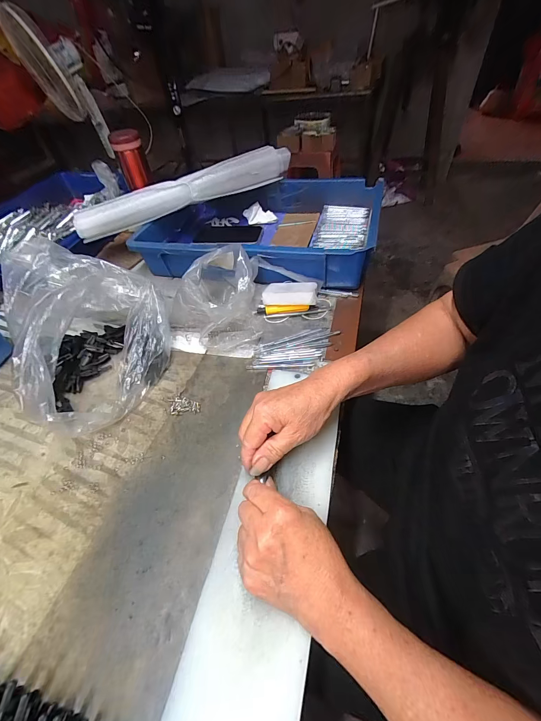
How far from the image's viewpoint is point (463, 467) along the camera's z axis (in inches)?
9.56

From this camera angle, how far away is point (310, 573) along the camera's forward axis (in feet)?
0.73

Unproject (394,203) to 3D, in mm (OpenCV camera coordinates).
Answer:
(730, -924, 1807)

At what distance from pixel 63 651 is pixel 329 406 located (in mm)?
300

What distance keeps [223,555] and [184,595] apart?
0.04 m

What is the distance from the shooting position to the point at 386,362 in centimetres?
31.9

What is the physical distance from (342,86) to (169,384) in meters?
1.60

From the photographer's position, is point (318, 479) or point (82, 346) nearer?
point (318, 479)

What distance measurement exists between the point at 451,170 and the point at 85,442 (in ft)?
7.39

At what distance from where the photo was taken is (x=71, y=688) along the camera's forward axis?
0.23 meters

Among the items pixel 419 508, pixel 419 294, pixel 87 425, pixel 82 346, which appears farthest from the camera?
pixel 419 294

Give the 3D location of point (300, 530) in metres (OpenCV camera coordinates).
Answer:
(0.023, 0.129, 0.232)

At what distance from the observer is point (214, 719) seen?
0.21 metres

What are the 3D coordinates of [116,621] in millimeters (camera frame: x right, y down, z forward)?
(-130, 222, 260)

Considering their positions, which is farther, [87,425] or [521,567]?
[87,425]

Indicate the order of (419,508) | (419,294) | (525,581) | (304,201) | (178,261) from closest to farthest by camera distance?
(525,581) → (419,508) → (178,261) → (304,201) → (419,294)

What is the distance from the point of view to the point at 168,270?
563 millimetres

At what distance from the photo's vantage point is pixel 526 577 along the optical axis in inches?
7.03

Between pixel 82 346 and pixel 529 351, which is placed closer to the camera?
pixel 529 351

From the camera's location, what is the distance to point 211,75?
1388mm

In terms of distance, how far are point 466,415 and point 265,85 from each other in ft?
5.74

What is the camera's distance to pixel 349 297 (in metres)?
0.49

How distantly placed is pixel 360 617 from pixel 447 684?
0.188 feet
